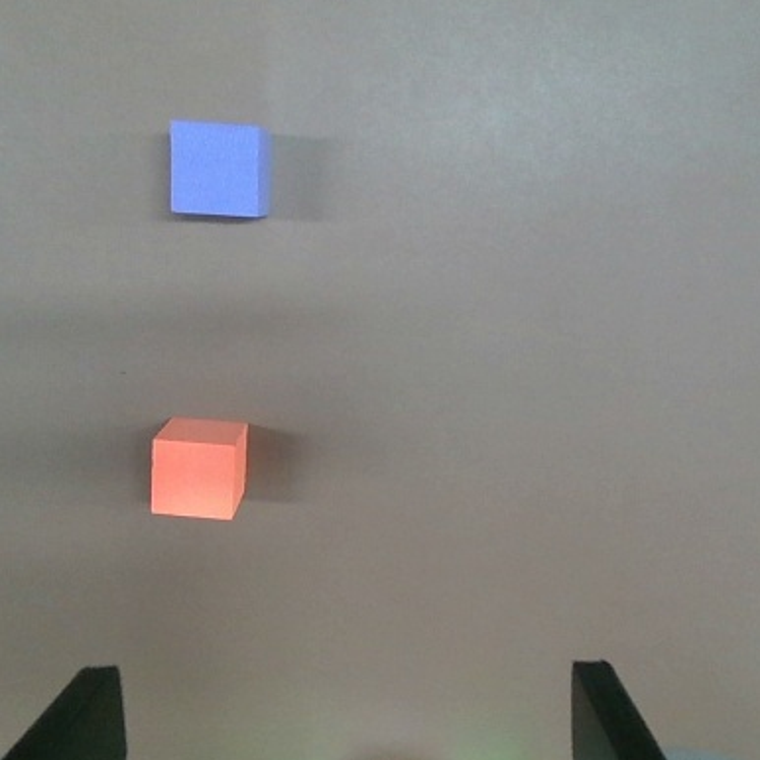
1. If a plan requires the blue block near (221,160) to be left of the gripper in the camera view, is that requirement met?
Yes.
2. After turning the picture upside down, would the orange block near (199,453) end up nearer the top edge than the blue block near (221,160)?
Yes.
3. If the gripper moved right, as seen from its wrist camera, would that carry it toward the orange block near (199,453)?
No.
